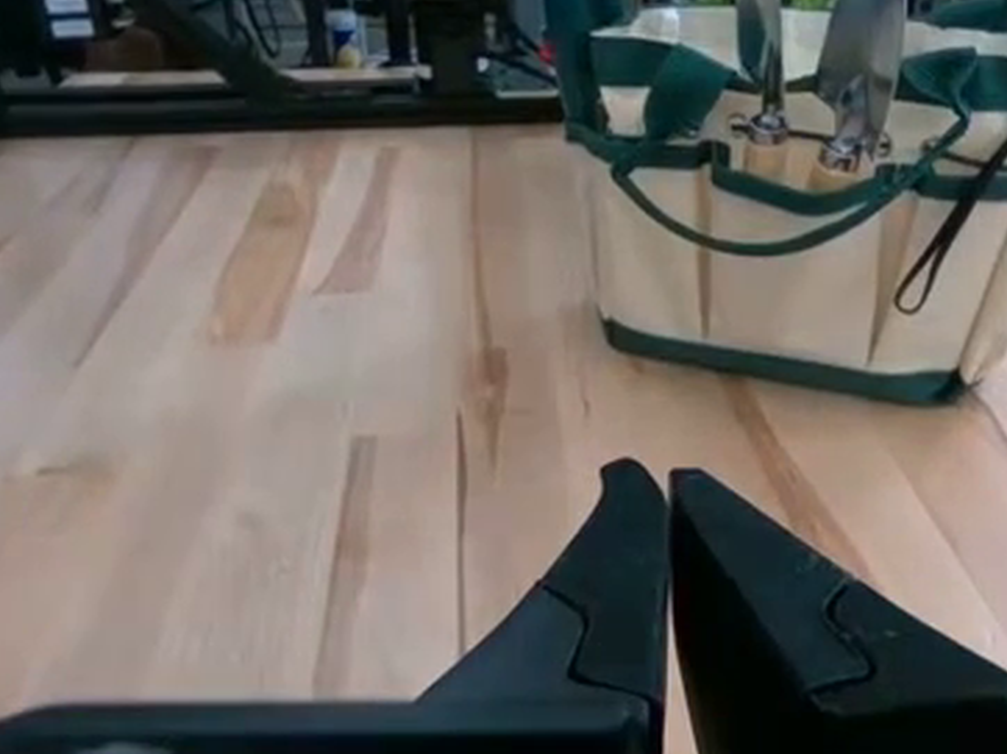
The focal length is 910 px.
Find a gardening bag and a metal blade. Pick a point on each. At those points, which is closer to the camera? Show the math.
Gardening bag: at (838, 287), depth ≈ 37.5 cm
Metal blade: at (863, 37), depth ≈ 31.9 cm
Comparison: 31.9 < 37.5
Closer: metal blade
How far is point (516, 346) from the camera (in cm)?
43.8
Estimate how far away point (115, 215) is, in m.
0.566
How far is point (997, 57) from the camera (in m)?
0.322
